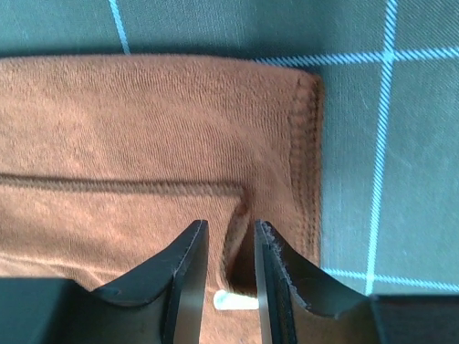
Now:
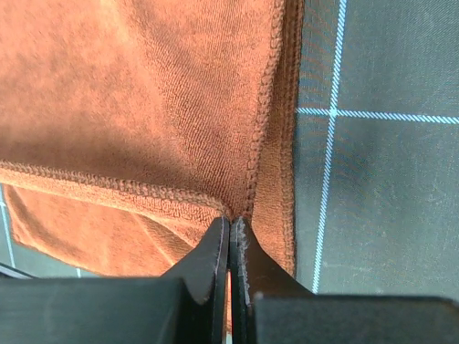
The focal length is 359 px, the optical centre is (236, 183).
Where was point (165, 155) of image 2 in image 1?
out of view
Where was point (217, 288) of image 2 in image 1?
on the gripper
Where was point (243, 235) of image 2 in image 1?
on the gripper
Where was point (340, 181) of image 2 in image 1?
out of view
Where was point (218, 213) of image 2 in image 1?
moved
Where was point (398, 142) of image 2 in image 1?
out of view
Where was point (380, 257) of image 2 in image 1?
out of view
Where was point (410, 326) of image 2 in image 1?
on the gripper
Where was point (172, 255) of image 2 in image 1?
out of view
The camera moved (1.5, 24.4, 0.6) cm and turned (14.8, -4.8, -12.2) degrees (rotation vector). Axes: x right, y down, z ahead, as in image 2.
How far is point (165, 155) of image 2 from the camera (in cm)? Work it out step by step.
In image 1: out of view, so can't triangulate
Depth ≈ 20.9 cm
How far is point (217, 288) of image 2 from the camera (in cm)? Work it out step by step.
In image 1: it moves with the camera, so can't triangulate
Depth ≈ 7.6 cm
